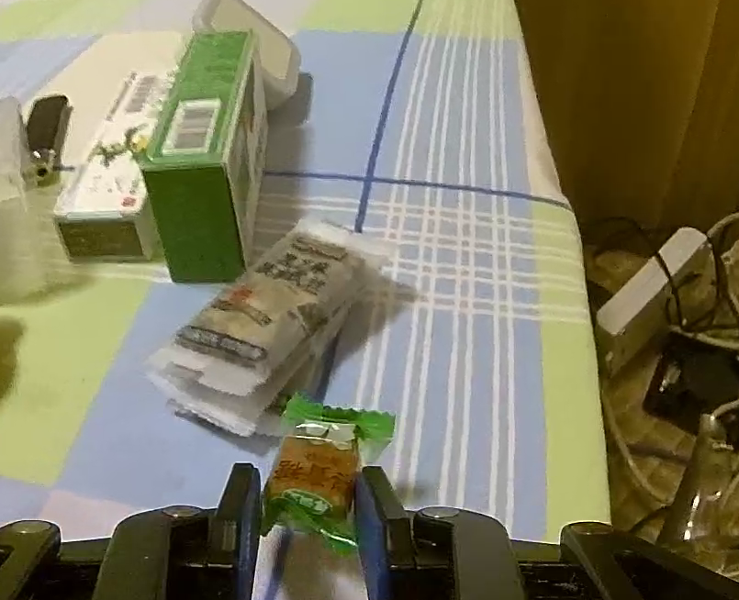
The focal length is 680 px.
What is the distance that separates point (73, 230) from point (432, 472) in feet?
0.564

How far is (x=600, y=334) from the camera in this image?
0.609 meters

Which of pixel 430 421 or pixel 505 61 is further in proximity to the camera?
pixel 505 61

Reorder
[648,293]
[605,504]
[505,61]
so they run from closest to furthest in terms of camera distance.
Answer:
[605,504], [505,61], [648,293]

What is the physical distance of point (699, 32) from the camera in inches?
26.60

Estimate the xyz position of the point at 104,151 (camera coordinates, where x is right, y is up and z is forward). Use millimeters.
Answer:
(-118, 67, 288)

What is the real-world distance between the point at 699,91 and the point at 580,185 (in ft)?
0.640

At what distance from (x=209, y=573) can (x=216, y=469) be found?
11.7 cm

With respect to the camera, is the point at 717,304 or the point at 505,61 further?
the point at 717,304

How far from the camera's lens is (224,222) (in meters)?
0.244

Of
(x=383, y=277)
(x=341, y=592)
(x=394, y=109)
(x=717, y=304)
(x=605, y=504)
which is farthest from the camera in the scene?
(x=717, y=304)

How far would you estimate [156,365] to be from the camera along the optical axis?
0.684ft

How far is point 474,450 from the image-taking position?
20.8 cm

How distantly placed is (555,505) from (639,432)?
0.458m

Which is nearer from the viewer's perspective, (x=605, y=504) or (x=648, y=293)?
(x=605, y=504)

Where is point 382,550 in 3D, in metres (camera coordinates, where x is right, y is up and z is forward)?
(0.002, -0.037, 0.097)

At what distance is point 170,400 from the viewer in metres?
0.221

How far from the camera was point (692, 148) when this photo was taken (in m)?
0.779

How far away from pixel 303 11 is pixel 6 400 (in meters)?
0.360

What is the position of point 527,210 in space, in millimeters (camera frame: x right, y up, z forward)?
(70, 40, 299)

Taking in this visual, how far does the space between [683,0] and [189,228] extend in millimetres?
656

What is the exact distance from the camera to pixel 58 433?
0.685 ft

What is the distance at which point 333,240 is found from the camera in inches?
9.85
